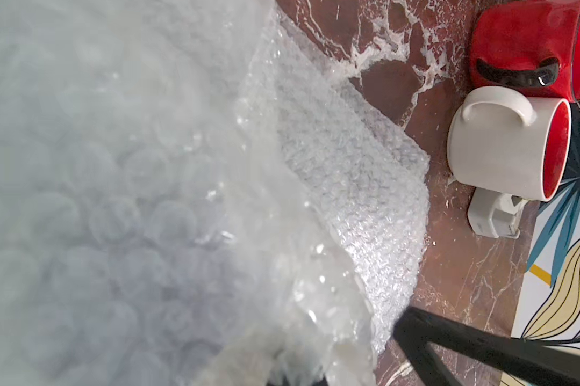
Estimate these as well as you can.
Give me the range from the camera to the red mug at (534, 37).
about 30.3 centimetres
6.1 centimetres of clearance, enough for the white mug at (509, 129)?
no
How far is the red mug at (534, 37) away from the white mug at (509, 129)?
about 7.5 centimetres
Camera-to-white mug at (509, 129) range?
about 30.3 centimetres
